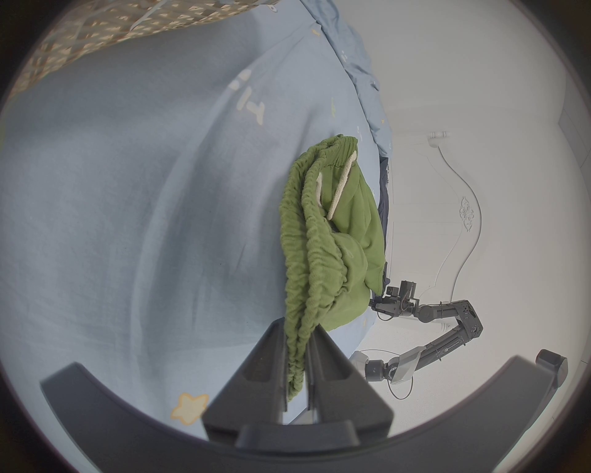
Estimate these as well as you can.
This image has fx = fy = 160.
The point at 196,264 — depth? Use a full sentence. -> Seen from the camera, the point at 196,264 lies at a depth of 3.4 inches.
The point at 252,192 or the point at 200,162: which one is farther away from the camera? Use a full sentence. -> Out of the point at 252,192 and the point at 200,162, the one further from the camera is the point at 252,192.
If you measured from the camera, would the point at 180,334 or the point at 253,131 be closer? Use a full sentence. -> Comparing the point at 180,334 with the point at 253,131, the nearer to the camera is the point at 180,334.
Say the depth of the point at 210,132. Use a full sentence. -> The depth of the point at 210,132 is 3.2 inches.
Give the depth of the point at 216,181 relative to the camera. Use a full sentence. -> The camera is separated from the point at 216,181 by 3.6 inches.
